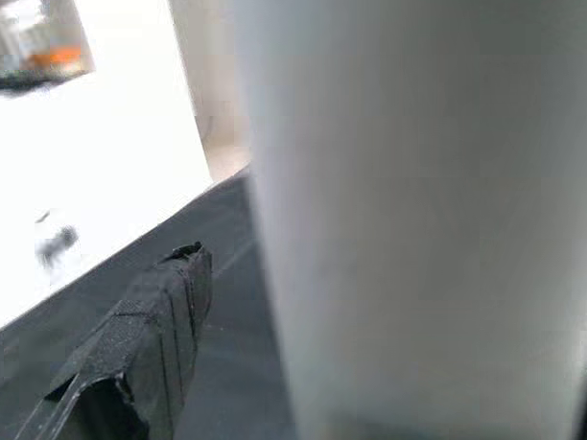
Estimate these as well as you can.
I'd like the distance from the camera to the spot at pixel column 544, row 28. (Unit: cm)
approx. 4 cm
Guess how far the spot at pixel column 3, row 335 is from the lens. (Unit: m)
approx. 0.38 m
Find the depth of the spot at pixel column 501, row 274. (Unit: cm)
approx. 4 cm
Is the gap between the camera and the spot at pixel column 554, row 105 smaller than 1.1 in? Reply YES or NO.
NO
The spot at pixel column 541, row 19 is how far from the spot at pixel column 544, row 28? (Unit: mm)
approx. 1 mm
